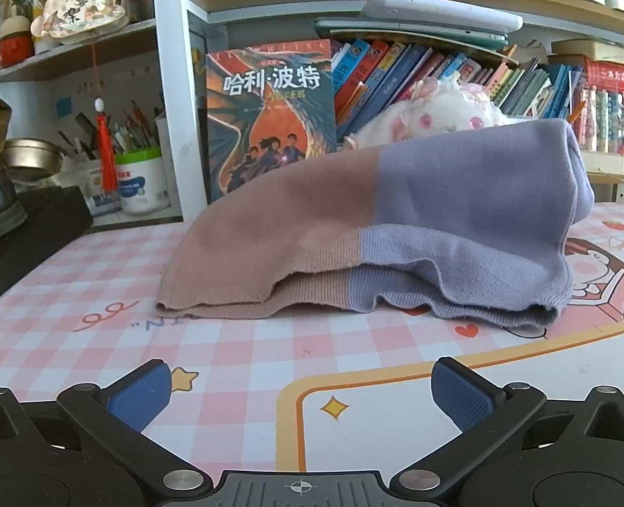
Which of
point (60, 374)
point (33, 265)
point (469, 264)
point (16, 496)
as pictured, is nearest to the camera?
point (16, 496)

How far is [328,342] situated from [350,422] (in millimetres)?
72

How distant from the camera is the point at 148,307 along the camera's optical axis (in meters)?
0.313

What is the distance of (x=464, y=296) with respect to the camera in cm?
27.2

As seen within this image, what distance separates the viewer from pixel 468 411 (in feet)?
0.339

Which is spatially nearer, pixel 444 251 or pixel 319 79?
pixel 444 251

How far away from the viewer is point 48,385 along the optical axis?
215 millimetres

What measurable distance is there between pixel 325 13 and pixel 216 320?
1.662 feet

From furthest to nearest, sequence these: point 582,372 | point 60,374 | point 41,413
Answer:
point 60,374 → point 582,372 → point 41,413

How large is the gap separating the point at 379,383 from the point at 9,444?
18.8cm

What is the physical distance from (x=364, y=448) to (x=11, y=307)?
0.365 meters

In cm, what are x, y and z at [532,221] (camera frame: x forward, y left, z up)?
(32.8, -20.1, 3.0)

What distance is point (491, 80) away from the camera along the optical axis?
21.74 inches

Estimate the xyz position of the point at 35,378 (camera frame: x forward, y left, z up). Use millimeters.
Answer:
(222, 192, -86)

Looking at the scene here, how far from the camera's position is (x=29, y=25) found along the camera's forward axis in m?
0.471

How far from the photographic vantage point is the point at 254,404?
0.204 meters

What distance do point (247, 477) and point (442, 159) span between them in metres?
0.340

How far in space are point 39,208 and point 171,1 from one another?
0.335 m

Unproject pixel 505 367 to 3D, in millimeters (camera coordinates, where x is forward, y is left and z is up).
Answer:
(213, -115, -67)

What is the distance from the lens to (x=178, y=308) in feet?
0.981

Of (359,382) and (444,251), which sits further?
(444,251)

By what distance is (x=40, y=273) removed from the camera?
0.399 metres

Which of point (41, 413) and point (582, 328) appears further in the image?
point (582, 328)
